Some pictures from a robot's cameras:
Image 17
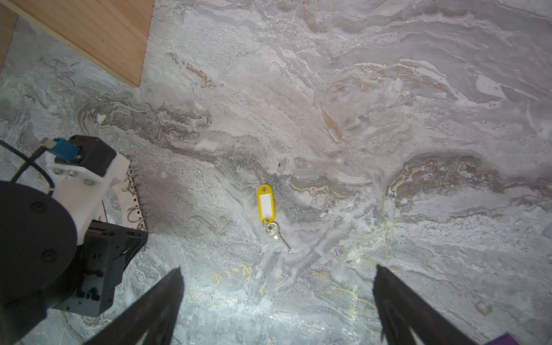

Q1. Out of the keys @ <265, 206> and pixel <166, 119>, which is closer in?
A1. keys @ <265, 206>

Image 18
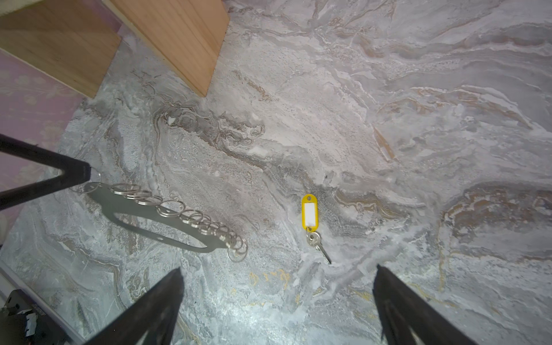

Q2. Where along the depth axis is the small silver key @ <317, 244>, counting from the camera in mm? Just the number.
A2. 255

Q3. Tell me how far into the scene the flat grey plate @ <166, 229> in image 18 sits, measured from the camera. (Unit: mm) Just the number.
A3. 337

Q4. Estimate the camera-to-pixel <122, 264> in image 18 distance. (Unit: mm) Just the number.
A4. 345

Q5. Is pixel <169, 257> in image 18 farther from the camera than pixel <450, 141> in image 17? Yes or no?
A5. Yes.

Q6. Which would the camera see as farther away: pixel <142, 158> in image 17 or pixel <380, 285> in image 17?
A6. pixel <142, 158> in image 17

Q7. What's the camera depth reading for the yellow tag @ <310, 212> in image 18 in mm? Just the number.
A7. 268

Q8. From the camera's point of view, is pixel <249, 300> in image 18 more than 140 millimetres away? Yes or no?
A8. Yes.

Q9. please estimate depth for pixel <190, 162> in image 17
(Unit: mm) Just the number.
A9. 299

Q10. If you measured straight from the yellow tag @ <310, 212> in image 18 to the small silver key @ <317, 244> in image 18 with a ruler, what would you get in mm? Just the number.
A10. 40

